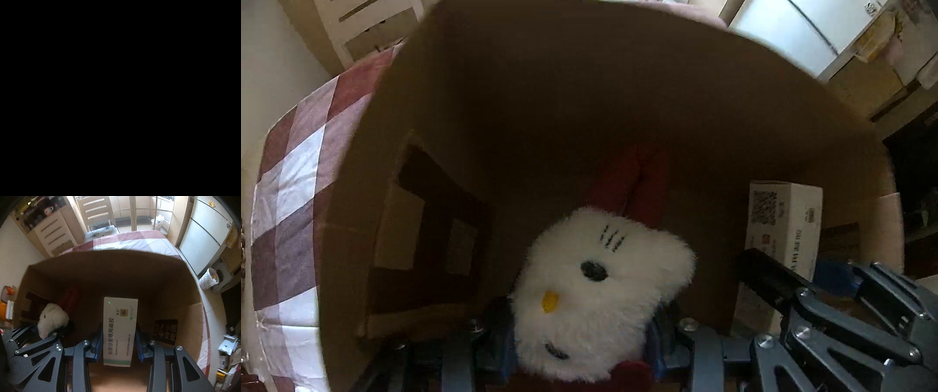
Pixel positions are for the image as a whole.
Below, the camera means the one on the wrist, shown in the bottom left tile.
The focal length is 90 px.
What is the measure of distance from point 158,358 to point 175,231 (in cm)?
163.6

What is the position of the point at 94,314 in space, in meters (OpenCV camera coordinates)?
(-0.062, 0.035, 0.215)

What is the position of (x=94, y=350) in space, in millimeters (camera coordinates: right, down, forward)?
(-21, 43, 69)

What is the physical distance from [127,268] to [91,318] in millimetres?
151

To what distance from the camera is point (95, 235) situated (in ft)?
2.46

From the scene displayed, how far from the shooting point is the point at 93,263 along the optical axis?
4.77 inches

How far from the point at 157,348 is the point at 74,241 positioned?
1090 mm

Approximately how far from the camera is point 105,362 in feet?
0.33

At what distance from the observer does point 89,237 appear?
0.74m

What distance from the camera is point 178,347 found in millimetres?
64

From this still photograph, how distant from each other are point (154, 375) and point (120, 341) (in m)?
0.06

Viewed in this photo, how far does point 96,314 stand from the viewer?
0.21 m

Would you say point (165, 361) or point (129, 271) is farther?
point (129, 271)

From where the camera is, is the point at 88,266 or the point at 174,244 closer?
the point at 88,266

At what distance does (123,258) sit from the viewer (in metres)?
0.11

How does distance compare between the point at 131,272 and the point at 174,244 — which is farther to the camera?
the point at 174,244

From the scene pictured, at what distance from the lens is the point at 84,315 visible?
0.21 meters
